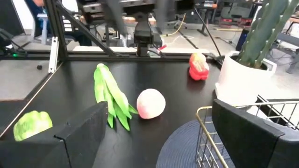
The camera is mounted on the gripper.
How far do I need to slide sideways to line up with the pink peach at column 150, row 103? Answer: Left by 0.004 meters
How far ahead of the fingertips, along the gripper's axis, is the pink peach at column 150, row 103? Answer: Approximately 0.243 meters
